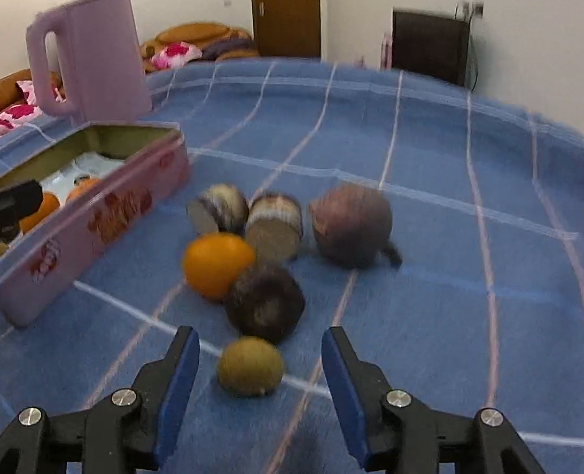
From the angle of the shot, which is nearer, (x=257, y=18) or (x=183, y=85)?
(x=183, y=85)

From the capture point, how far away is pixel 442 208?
24.5cm

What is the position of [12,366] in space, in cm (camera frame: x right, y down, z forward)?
(-15.6, 7.3, 12.4)

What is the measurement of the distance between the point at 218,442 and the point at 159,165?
20.0 cm

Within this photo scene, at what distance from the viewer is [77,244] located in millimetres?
179

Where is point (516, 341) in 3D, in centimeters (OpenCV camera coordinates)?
(12.8, 5.6, 14.5)

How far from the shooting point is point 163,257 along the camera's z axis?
0.650ft

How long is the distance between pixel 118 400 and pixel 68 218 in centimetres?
15.0

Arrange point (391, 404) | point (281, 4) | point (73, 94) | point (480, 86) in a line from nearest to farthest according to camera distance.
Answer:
point (391, 404), point (73, 94), point (480, 86), point (281, 4)

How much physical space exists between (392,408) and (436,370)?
0.085 meters

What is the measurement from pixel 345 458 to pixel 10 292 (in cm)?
19.3

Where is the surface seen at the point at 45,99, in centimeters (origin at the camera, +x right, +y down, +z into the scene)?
(-32.3, -19.2, 32.0)

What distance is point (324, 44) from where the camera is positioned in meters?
3.896

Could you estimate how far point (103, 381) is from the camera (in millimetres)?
127

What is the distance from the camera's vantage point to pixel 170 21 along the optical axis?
3.292 metres

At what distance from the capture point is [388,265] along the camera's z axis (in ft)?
0.645

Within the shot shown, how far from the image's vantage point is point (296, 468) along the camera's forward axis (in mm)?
105

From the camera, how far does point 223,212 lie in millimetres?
196

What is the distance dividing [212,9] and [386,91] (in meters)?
4.144

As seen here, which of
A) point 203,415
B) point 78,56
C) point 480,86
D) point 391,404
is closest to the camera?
point 391,404

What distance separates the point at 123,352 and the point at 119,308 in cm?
3.1

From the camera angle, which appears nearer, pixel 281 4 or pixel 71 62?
pixel 71 62

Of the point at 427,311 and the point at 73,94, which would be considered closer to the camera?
the point at 427,311
